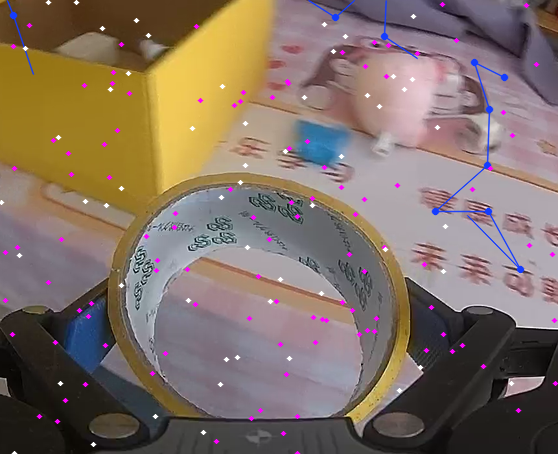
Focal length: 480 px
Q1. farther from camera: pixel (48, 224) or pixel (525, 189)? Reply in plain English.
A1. Given pixel (48, 224) and pixel (525, 189), the farther one from the lens is pixel (525, 189).

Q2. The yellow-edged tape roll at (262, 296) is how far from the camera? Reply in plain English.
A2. From the lens, the yellow-edged tape roll at (262, 296) is about 305 mm away.

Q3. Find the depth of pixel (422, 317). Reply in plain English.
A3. The distance from the camera to pixel (422, 317) is 116 mm.

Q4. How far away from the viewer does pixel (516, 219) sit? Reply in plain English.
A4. From the lens, pixel (516, 219) is about 376 mm away.

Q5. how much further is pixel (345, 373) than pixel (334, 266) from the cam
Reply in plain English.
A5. Compared with pixel (334, 266), pixel (345, 373) is farther from the lens by 122 mm.

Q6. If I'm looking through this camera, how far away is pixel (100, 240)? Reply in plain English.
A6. The photo places pixel (100, 240) at a depth of 317 mm.

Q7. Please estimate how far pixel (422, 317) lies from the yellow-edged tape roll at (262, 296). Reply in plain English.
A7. The 3D distance between pixel (422, 317) and the yellow-edged tape roll at (262, 296) comes to 195 mm.

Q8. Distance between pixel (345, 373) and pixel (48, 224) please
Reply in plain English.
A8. The straight-line distance between pixel (345, 373) and pixel (48, 224) is 226 mm.

